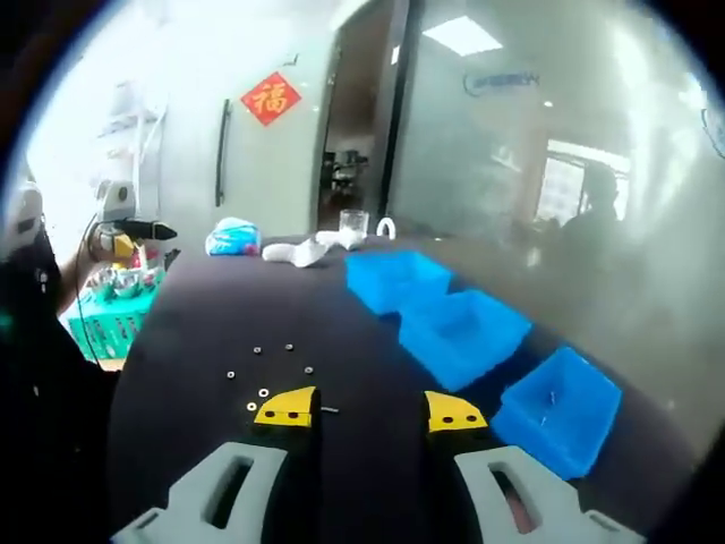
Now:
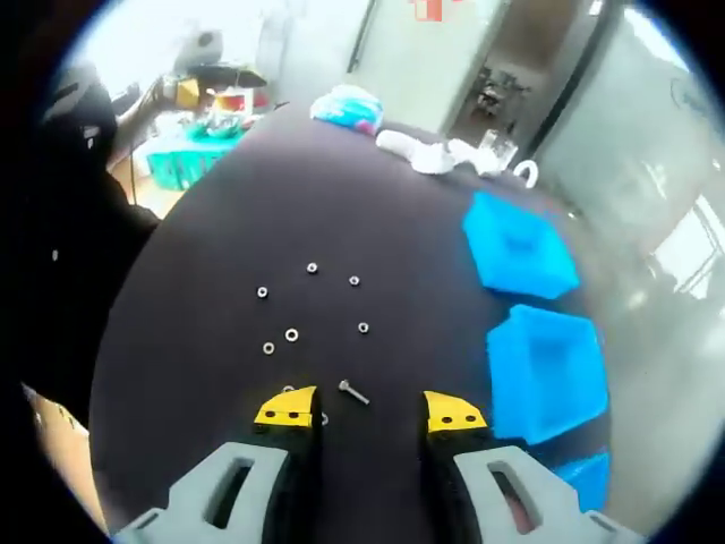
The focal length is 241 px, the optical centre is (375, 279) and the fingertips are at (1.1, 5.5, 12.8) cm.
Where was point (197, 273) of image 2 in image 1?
[175, 379]
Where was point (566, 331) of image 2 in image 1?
[460, 305]
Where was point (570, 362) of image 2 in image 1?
[474, 321]
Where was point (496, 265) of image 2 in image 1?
[382, 296]
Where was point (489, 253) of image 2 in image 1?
[373, 291]
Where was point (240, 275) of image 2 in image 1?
[209, 370]
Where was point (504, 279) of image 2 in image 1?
[391, 301]
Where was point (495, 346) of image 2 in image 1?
[408, 342]
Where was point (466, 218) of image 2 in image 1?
[347, 279]
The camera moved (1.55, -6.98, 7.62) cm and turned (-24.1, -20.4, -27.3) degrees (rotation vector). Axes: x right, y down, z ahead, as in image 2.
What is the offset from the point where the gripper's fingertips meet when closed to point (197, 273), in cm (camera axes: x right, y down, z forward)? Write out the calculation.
Same point in image 1: (175, 379)
Lens distortion: too large to triangulate
Depth by eye ≈ 17.3 cm
Right of the camera ≈ -16.0 cm
Down from the camera ≈ -0.5 cm
From the fingertips = (right, down, depth) - fingertips = (-16.0, -0.5, 17.3) - (1.1, 5.5, 12.8) = (-17.1, -6.0, 4.5) cm
Between the fingers? no
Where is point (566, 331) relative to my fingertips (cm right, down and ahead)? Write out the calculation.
Same point in image 1: (460, 305)
Lens distortion: too large to triangulate
Depth by eye ≈ 21.4 cm
Right of the camera ≈ 22.7 cm
Down from the camera ≈ 6.2 cm
From the fingertips = (right, down, depth) - fingertips = (22.7, 6.2, 21.4) - (1.1, 5.5, 12.8) = (21.6, 0.7, 8.6) cm
Between the fingers? no
